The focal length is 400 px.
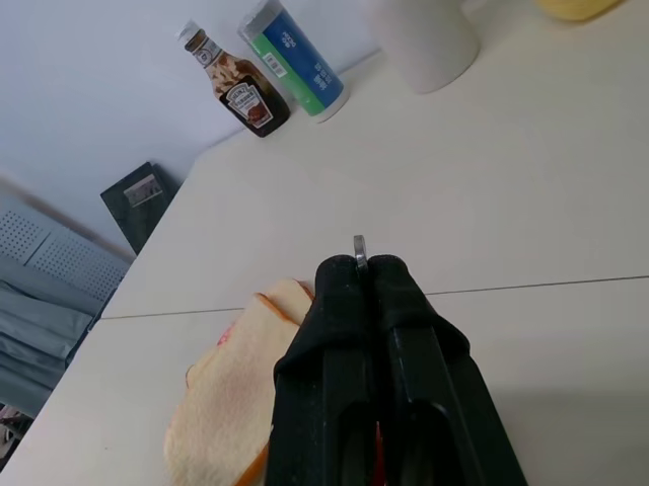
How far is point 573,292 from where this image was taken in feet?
0.64

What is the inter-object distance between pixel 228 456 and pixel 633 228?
25.8cm

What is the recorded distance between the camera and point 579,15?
297mm

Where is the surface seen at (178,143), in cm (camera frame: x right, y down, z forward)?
(-29.6, -21.7, 83.9)

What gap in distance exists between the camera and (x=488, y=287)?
8.91 inches

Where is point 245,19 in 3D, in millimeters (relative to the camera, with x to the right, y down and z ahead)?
(-84, -258, 450)

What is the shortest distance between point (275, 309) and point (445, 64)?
0.885 ft

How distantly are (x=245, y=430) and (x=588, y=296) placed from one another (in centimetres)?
20.8

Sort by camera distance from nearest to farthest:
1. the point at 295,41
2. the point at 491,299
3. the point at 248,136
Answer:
the point at 491,299
the point at 295,41
the point at 248,136

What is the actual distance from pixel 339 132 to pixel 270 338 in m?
0.28

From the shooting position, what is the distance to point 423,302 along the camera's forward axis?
73 millimetres

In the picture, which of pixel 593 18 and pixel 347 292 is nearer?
pixel 347 292

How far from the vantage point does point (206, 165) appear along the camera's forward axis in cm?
75.9

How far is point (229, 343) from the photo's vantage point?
313 millimetres

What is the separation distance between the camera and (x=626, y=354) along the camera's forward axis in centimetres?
16.6

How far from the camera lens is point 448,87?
1.231 ft

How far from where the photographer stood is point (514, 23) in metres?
0.36

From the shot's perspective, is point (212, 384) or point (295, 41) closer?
point (212, 384)

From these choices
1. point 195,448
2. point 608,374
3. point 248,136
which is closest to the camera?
point 608,374

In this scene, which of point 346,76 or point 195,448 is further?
point 346,76

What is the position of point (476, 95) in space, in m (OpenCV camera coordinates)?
(0.133, -0.129, 0.340)

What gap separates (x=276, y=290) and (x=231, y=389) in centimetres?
8.3

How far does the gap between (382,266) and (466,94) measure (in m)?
0.32
